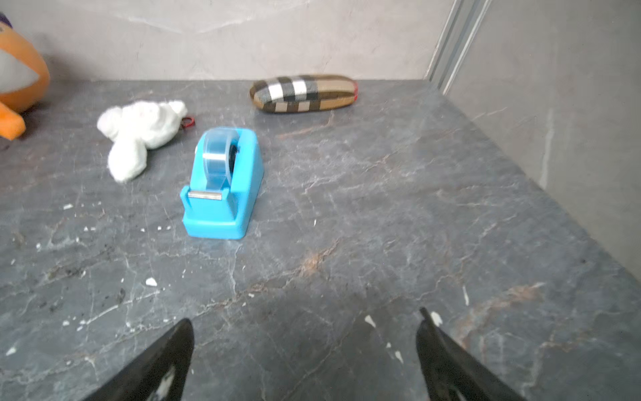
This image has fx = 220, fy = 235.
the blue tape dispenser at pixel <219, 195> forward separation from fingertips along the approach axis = 3.5 in
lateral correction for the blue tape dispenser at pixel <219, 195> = left
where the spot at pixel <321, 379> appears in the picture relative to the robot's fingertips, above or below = below
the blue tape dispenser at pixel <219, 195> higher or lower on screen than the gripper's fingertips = higher
